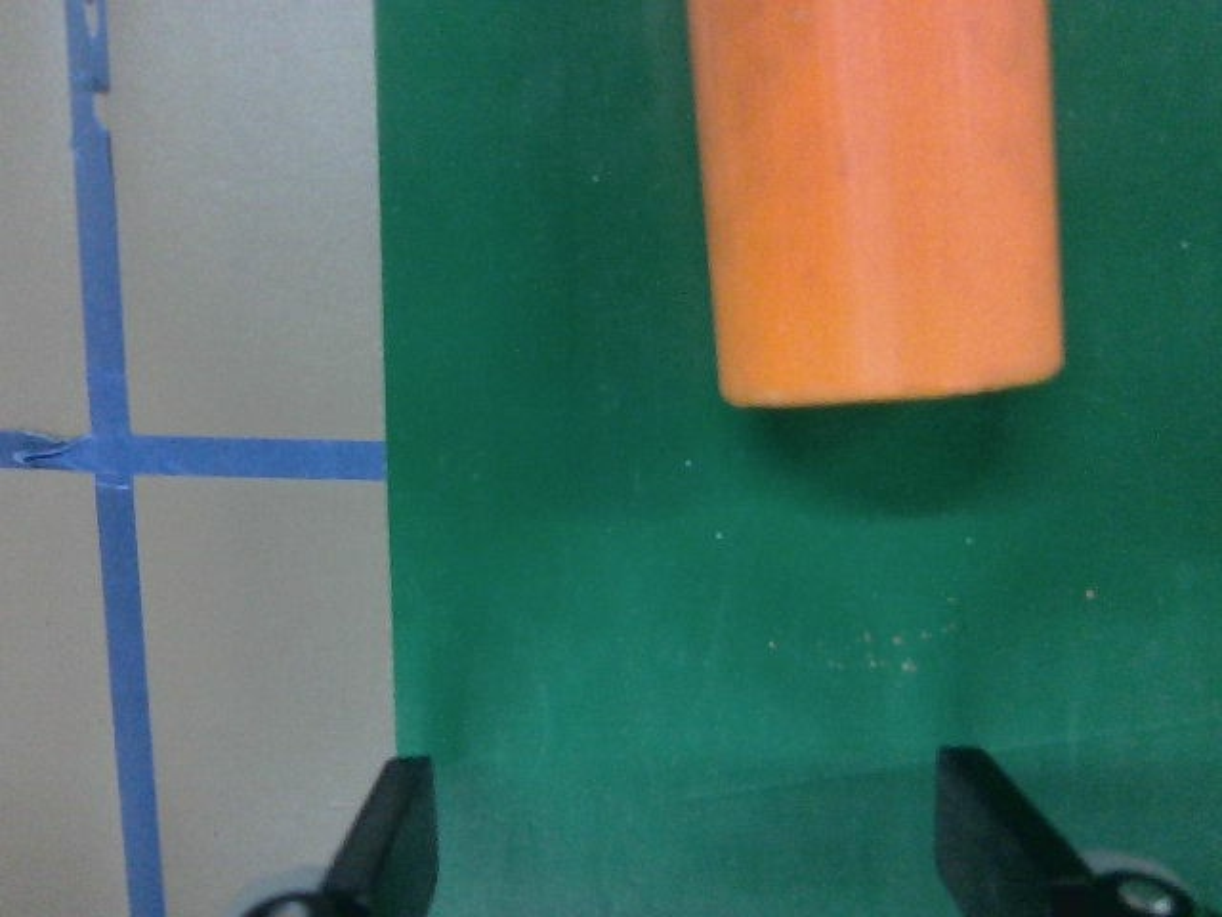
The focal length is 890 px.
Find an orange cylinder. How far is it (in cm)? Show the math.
Position in the image: (875, 132)
Endpoints: (704, 205), (1055, 185)
Span in the image = √((1055 − 704)² + (205 − 185)²) = 352 px
Physical span ≈ 5.8 cm
Depth = focal length × physical span / span in the image = 890 × 5.8 / 352 = 14.7 cm
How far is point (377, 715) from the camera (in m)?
0.230
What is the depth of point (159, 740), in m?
0.234
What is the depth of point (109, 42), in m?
0.210
